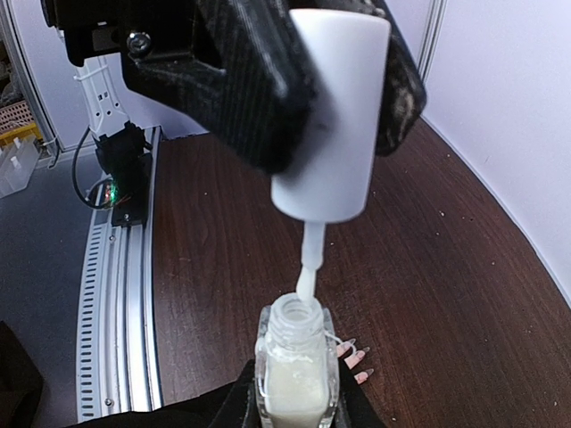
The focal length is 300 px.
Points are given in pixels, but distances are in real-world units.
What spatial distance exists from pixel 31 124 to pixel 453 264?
1022 mm

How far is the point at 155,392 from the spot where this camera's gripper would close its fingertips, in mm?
326

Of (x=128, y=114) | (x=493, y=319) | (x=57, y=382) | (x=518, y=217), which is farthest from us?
(x=128, y=114)

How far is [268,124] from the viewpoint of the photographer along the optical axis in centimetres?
3.7

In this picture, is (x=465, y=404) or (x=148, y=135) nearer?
(x=465, y=404)

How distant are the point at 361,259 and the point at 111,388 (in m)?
0.412

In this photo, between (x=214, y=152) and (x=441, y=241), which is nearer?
(x=441, y=241)

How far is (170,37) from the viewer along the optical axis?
66 millimetres

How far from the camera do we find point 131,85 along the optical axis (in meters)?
0.078

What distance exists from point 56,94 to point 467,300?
0.930 m

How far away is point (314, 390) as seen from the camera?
0.201 feet

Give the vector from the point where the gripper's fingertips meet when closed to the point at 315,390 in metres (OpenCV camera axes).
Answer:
(0.004, -0.014, -0.031)

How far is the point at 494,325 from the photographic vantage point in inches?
15.00

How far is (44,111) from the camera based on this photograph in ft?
1.744

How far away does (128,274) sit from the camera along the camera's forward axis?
0.420 m

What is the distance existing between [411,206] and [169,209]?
0.446 meters

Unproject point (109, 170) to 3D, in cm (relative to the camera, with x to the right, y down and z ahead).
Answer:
(-31.4, -7.2, 46.1)

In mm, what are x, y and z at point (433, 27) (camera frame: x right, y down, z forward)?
(383, -493, 641)

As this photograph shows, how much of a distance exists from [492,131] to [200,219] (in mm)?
660

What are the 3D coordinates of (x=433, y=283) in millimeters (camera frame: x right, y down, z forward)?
(227, 114, 434)

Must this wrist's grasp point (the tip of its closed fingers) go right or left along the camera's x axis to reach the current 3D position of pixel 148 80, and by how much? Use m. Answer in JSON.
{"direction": "left", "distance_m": 0.038}

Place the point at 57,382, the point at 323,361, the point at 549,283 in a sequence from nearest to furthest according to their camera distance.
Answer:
the point at 323,361
the point at 57,382
the point at 549,283

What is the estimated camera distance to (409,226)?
51.2 centimetres

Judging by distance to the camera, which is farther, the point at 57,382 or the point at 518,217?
the point at 518,217

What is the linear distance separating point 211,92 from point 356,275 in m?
0.427

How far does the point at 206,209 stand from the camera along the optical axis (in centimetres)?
51.9

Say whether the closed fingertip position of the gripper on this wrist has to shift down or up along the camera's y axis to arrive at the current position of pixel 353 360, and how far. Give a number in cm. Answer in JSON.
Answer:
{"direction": "down", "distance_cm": 12.7}
